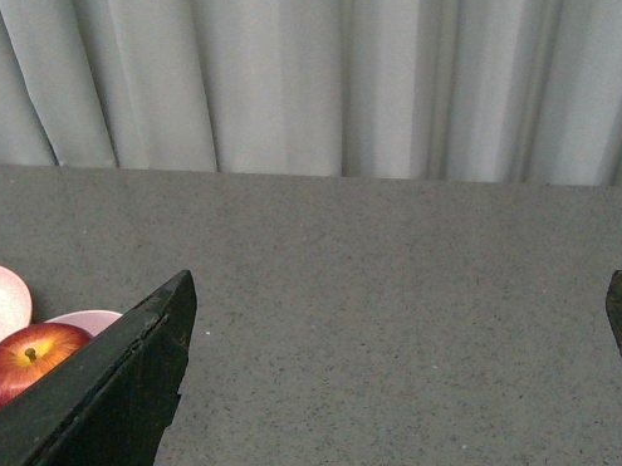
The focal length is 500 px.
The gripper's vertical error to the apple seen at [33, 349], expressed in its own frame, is 19.2 cm down.
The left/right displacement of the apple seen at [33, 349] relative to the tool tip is 21.5 cm to the left.
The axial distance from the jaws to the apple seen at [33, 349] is 14.4 cm.
